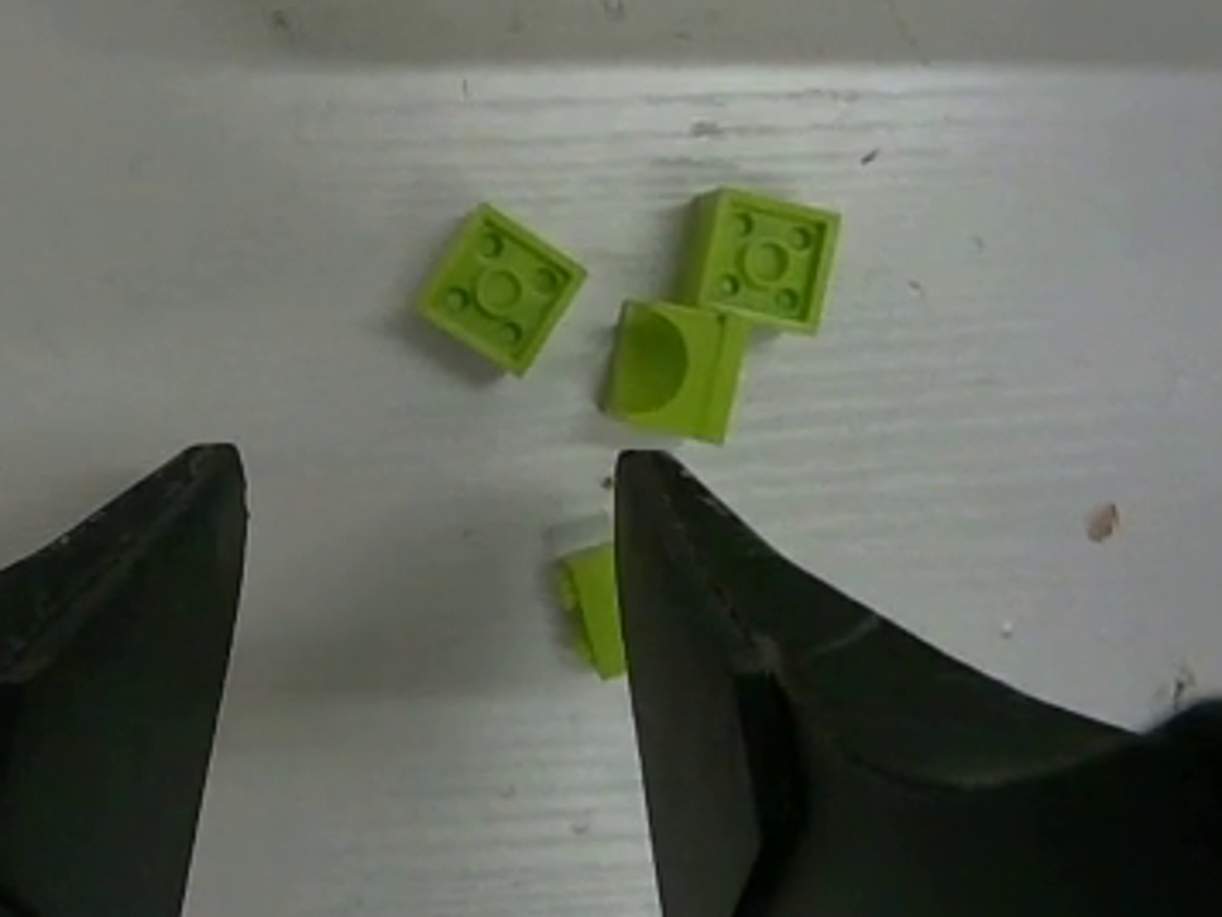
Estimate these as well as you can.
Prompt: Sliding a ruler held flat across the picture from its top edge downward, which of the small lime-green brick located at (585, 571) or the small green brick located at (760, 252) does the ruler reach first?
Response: the small green brick

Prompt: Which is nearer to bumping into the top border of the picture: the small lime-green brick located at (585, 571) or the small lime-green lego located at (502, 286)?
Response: the small lime-green lego

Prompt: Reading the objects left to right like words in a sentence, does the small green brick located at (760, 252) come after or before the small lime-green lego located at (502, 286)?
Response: after

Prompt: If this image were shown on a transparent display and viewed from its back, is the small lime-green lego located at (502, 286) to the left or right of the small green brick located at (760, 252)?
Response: right

